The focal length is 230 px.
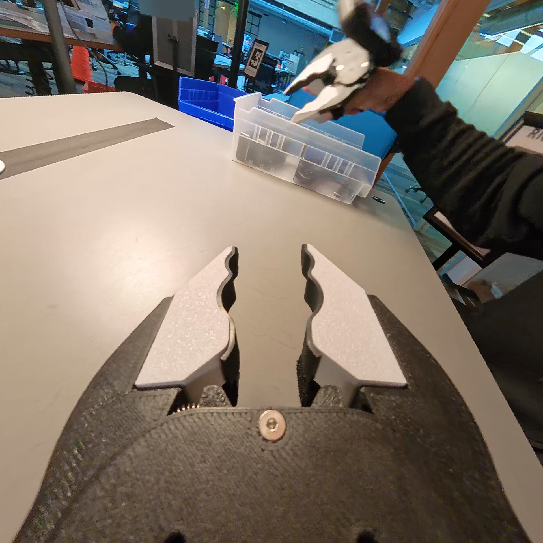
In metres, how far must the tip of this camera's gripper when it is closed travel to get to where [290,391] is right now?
0.110

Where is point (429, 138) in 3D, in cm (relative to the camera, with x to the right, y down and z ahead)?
(28.4, -24.0, 41.0)

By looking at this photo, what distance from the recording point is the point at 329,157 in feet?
1.395

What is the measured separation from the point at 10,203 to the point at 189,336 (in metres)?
0.279

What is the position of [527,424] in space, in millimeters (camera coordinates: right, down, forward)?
(256, 153, 228)

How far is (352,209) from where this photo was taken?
478 millimetres

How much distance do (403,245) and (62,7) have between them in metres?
2.641

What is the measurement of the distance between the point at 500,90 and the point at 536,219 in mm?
3820

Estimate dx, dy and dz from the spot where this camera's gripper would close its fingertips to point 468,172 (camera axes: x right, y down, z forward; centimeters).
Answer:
(35.2, -16.0, 25.4)

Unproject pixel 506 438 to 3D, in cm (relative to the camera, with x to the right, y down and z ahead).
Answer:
(20.7, 14.7, 20.0)

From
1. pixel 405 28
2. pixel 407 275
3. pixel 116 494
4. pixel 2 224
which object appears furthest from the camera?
pixel 405 28

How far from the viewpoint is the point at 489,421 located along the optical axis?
0.207 m

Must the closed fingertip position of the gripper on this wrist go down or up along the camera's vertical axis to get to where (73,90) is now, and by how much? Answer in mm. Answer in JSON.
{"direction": "up", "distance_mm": 375}

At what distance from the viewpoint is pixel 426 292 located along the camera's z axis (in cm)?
33.2

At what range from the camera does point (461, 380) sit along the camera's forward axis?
23.2cm

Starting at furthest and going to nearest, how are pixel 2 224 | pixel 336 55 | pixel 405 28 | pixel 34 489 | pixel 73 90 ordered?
pixel 405 28 → pixel 73 90 → pixel 336 55 → pixel 2 224 → pixel 34 489

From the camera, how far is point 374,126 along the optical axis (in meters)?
0.744

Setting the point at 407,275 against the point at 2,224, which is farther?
the point at 407,275

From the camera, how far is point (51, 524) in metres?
0.041

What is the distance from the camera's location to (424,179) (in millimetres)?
460

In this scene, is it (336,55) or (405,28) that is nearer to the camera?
(336,55)

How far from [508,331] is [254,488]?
0.388 meters

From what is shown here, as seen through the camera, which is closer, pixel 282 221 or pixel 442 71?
pixel 282 221

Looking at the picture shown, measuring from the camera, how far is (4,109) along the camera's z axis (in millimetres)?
340

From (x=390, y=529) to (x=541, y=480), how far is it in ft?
0.900

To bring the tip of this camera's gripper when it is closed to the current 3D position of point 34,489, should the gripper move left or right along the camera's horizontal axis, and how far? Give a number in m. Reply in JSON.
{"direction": "left", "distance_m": 0.111}

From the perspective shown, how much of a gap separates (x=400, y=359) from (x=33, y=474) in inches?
6.83
